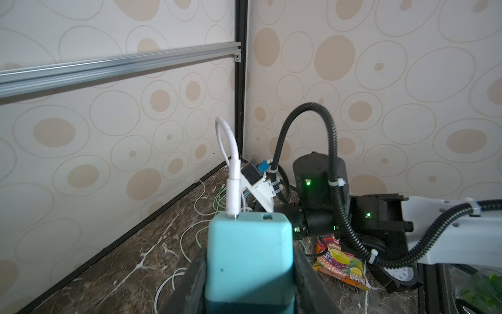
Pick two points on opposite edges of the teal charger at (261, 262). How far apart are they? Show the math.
Actual span ~ 3.8 cm
Edges: (206, 262), (292, 262)
Span in pixels = 292 - 206 = 86 px
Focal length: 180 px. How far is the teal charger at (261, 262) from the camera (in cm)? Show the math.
Distance from the camera = focal length * actual span / span in pixels = 180 * 3.8 / 86 = 8.0 cm
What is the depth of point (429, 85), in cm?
39.5
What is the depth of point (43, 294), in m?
0.426
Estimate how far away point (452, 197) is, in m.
0.458
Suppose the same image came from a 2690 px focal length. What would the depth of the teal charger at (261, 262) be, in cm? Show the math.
Distance from the camera = focal length * actual span / span in pixels = 2690 * 3.8 / 86 = 118.9 cm
